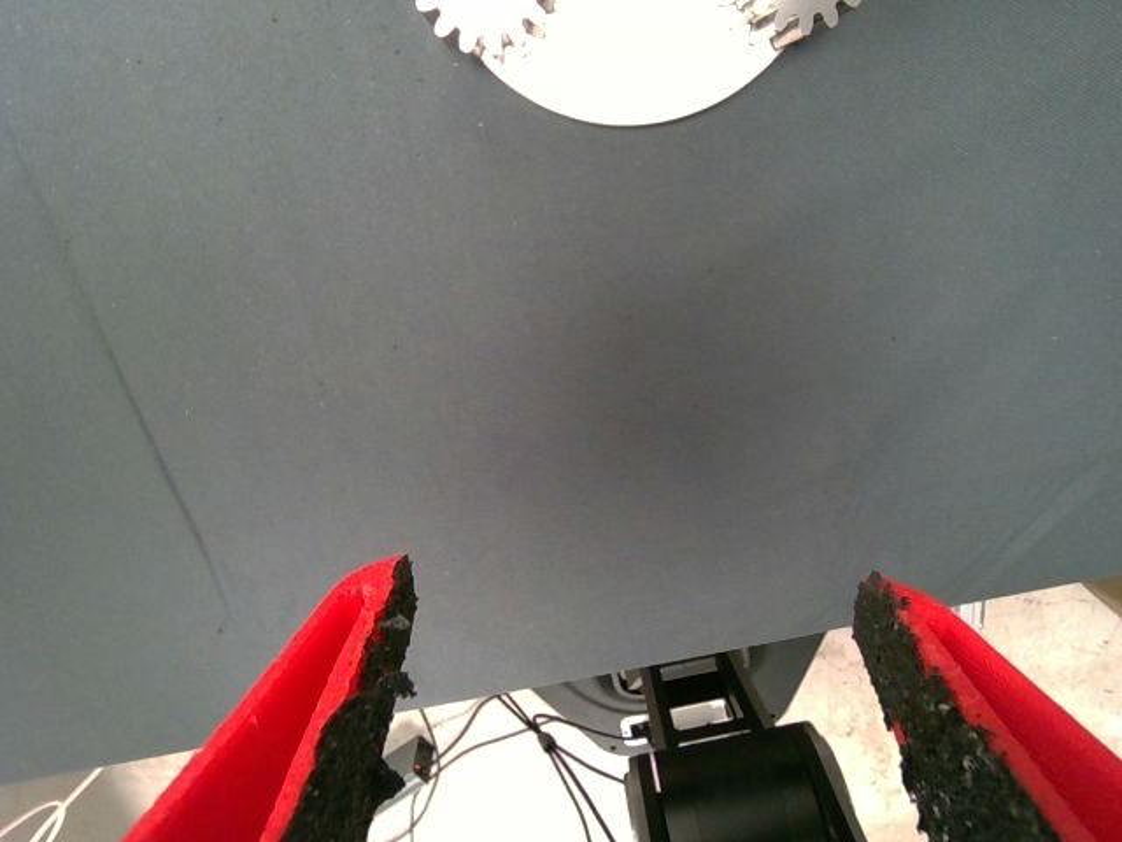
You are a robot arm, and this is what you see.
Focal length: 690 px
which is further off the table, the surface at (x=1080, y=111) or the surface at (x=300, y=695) the surface at (x=300, y=695)
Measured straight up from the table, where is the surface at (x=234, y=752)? about 21.6 centimetres
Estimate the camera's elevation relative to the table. about 26.6 centimetres
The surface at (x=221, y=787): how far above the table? about 21.8 centimetres
